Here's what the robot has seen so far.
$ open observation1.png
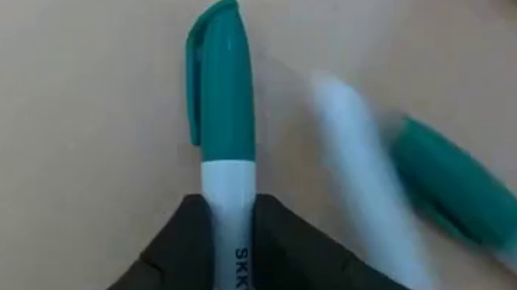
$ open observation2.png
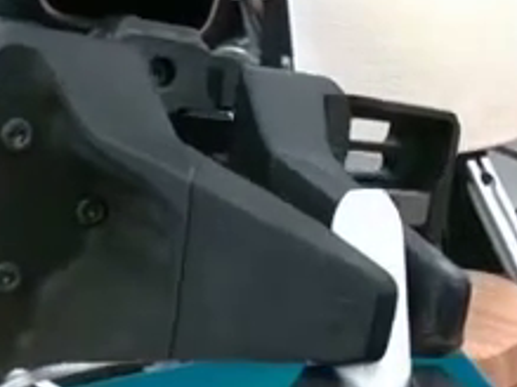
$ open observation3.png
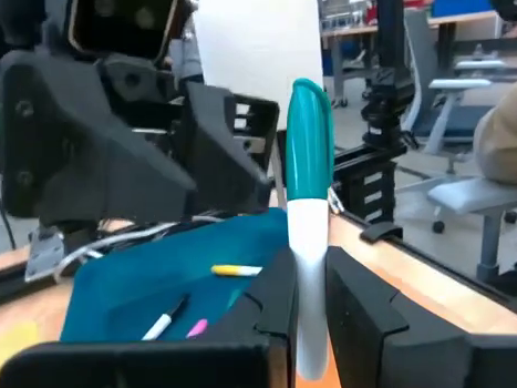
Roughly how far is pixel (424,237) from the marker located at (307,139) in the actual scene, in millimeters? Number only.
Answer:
1872
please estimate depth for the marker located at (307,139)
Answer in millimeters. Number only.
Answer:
104
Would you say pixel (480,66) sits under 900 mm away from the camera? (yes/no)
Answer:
No.
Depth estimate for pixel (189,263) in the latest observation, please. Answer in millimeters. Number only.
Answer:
455
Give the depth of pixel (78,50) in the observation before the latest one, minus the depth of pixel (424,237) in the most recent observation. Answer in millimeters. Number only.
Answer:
-1638
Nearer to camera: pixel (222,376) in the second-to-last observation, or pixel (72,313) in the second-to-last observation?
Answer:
pixel (72,313) in the second-to-last observation
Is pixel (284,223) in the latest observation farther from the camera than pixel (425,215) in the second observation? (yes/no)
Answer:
Yes.
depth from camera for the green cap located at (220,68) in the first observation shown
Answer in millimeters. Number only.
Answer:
101
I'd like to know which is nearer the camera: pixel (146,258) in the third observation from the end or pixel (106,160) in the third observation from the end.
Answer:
pixel (146,258) in the third observation from the end
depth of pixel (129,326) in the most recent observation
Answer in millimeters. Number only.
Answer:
404
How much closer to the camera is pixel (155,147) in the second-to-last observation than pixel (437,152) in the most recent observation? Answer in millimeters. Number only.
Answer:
1637
